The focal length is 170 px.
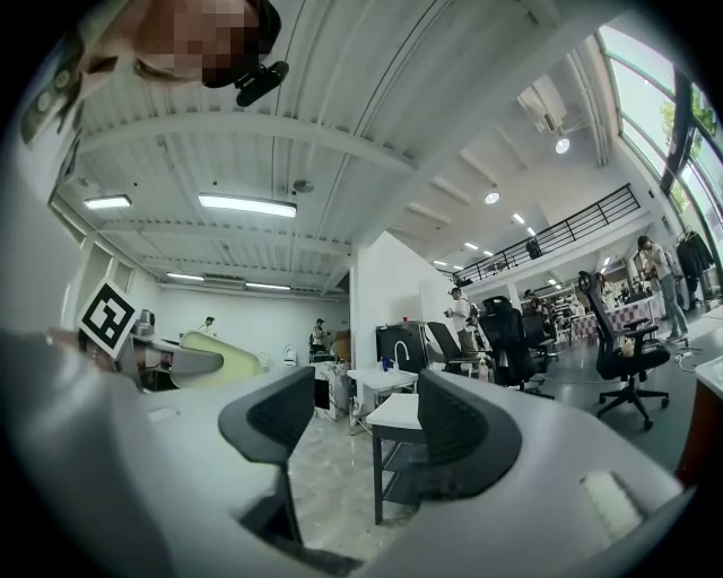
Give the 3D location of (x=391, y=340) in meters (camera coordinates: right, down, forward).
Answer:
(0.341, 0.732, 2.117)

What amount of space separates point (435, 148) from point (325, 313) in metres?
5.353

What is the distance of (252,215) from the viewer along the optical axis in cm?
214.0

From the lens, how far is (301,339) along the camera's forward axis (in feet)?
16.555

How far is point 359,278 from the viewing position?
8.272ft

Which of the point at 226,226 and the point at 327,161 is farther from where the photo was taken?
the point at 226,226

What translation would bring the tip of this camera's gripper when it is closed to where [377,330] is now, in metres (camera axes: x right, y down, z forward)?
(0.188, 0.602, 2.234)

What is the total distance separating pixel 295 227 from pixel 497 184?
281.76 inches

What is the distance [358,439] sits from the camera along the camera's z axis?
146.8 centimetres

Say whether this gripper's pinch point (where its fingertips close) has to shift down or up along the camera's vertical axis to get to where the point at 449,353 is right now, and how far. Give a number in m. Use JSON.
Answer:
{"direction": "down", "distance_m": 0.523}

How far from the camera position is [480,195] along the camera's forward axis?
5.731 meters

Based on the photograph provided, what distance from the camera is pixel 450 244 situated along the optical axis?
7093mm

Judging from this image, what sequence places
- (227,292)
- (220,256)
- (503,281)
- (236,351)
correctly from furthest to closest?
(503,281), (227,292), (220,256), (236,351)

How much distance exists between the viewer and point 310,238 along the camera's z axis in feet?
9.341

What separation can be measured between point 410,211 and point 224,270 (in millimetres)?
6702

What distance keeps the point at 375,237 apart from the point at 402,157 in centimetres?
122.9

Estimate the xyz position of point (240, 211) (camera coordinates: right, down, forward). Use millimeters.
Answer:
(-1807, -1045, 2023)

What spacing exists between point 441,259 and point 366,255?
6.226 metres

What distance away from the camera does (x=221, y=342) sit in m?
0.198

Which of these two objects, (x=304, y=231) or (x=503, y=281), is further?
(x=503, y=281)

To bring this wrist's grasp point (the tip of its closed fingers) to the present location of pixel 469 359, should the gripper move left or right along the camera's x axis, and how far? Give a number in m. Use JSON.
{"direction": "right", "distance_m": 0.772}

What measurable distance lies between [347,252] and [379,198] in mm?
1253

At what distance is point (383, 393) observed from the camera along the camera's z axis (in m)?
1.313

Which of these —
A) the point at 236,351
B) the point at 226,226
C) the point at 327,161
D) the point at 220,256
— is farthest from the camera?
the point at 220,256

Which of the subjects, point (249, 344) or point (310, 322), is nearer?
point (249, 344)

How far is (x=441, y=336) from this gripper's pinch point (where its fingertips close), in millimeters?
1488

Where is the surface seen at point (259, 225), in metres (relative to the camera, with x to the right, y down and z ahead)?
(-1.689, -0.938, 2.378)
